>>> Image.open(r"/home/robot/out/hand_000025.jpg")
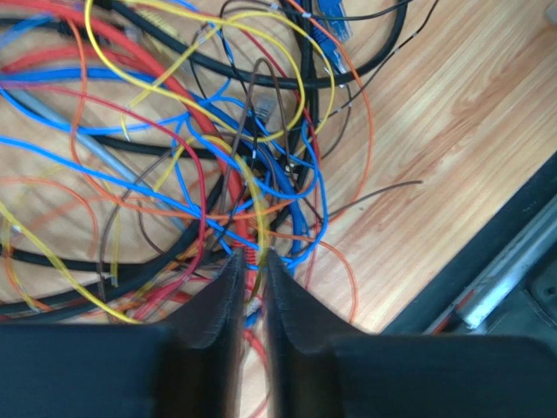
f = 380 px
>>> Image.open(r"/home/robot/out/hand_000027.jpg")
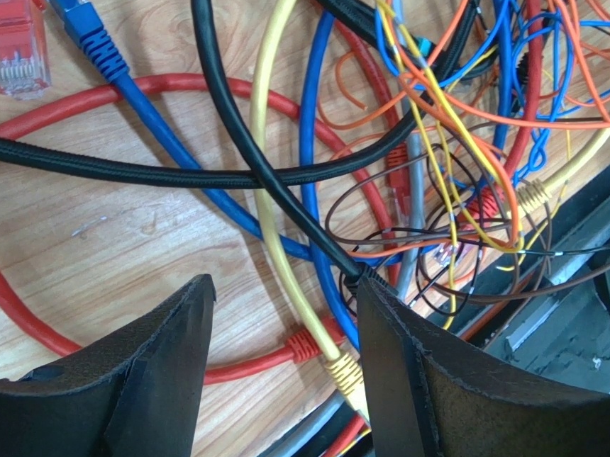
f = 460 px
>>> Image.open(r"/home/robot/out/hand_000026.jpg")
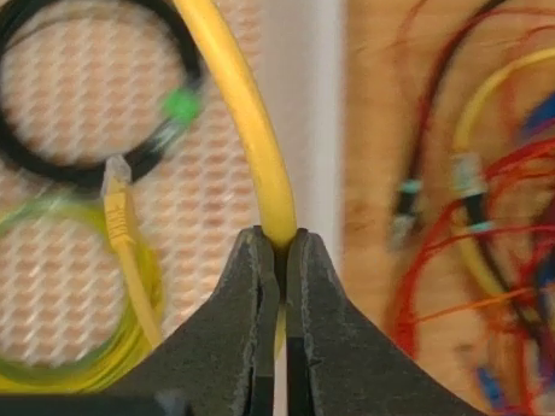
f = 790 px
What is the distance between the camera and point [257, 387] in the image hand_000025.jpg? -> 23.8 cm
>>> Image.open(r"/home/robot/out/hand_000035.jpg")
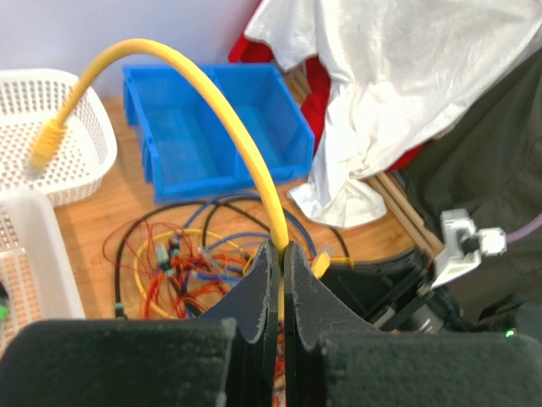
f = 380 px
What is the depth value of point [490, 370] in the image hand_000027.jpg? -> 7.8 cm
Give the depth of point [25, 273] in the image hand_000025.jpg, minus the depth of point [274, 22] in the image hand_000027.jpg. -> 5.2 cm
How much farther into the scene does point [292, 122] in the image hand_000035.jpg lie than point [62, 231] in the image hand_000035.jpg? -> 17.0 cm
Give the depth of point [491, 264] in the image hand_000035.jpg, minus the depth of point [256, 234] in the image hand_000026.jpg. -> 43.4 cm
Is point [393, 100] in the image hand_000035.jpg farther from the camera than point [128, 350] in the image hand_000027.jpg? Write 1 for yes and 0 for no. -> 1
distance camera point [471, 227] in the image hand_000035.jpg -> 34.1 cm
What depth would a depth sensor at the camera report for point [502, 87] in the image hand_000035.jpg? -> 64.5 cm
